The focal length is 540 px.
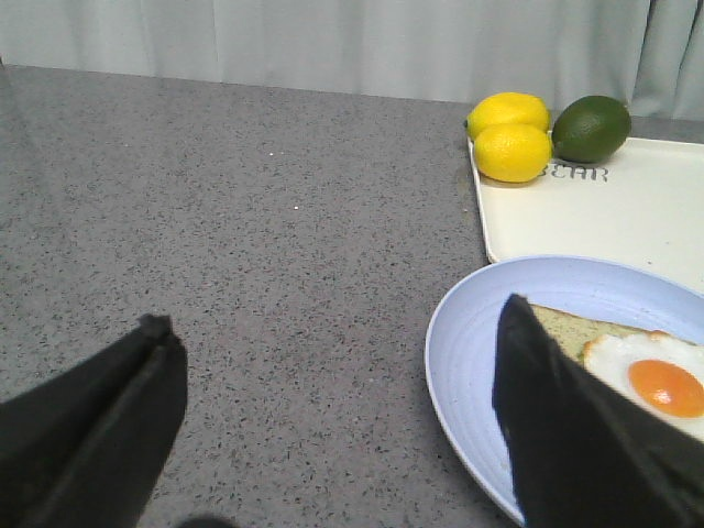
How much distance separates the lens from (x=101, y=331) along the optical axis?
354 mm

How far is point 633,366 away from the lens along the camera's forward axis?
308 millimetres

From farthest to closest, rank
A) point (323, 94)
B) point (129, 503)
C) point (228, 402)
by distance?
point (323, 94)
point (228, 402)
point (129, 503)

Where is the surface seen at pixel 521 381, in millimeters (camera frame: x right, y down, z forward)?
(31, 26, 99)

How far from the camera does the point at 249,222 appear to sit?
46.1cm

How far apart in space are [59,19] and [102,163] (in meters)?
0.275

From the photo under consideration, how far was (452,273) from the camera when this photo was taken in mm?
421

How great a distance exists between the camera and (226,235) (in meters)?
0.444

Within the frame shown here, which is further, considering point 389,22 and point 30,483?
point 389,22

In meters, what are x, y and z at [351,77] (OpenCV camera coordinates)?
(-0.002, -0.209, 0.695)

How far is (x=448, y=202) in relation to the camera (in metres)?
0.504

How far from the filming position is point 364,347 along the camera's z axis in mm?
355

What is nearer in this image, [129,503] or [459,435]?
[129,503]

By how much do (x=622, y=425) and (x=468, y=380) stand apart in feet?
0.870

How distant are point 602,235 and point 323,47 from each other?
399mm

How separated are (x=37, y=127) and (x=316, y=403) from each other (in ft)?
1.522

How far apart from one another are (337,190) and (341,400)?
0.780 ft

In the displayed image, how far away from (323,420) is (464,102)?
50.9 centimetres

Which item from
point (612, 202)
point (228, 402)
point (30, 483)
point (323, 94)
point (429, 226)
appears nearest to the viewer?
point (30, 483)

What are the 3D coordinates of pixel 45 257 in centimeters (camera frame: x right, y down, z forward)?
(-23.2, 1.4, 41.1)

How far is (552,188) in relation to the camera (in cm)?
53.2

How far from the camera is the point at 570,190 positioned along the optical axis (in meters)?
0.530

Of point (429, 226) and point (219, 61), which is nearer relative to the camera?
point (429, 226)
